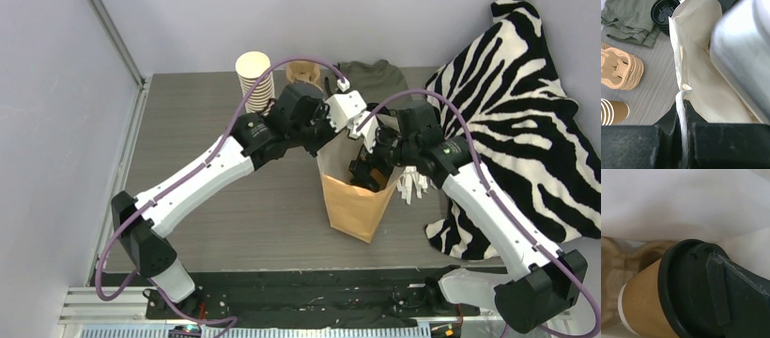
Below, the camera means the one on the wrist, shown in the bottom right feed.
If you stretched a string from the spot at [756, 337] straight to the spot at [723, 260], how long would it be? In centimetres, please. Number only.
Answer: 4.7
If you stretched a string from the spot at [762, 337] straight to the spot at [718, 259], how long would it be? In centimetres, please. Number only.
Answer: 5.8
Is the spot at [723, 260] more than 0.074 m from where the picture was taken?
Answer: yes
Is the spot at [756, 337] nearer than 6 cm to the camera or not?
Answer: no
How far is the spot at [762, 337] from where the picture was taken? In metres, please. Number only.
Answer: 0.097
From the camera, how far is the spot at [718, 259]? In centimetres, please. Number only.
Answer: 14.8
